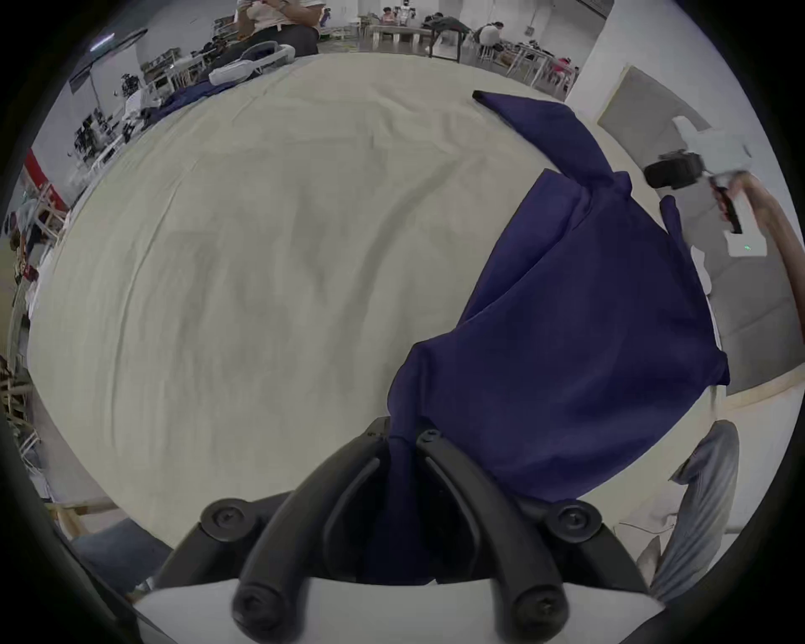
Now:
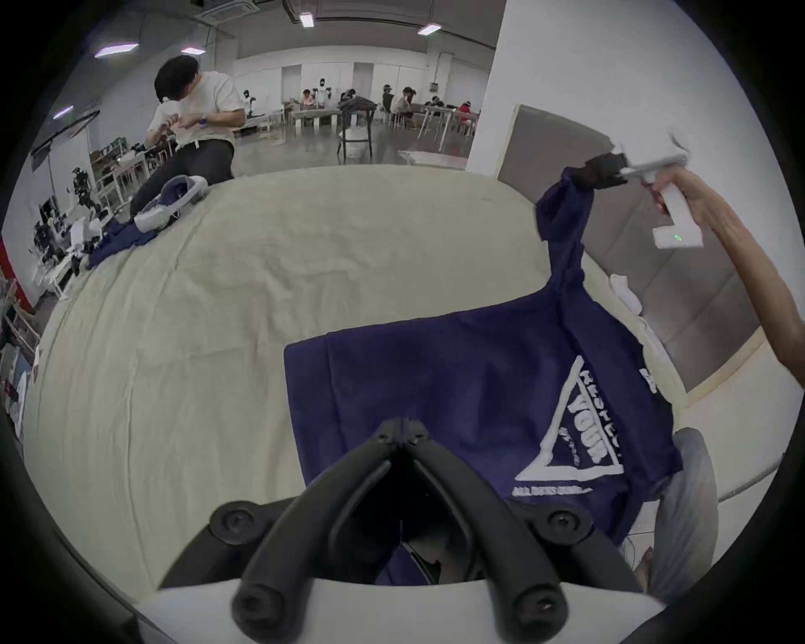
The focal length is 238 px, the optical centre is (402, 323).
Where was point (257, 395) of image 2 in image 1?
[364, 176]
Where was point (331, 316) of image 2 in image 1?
[459, 140]
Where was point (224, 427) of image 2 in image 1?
[305, 202]
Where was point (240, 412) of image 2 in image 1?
[336, 189]
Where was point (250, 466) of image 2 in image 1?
[334, 248]
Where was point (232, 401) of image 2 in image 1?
[327, 179]
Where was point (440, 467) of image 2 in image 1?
on the gripper
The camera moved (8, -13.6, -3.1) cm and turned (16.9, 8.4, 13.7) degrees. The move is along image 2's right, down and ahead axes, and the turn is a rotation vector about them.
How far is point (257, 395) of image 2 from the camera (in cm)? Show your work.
Match in image 1: (364, 176)
Lens distortion: too large to triangulate
Estimated depth ≈ 22.8 cm
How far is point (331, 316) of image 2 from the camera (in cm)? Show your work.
Match in image 1: (459, 140)
Lens distortion: too large to triangulate
Estimated depth ≈ 30.8 cm
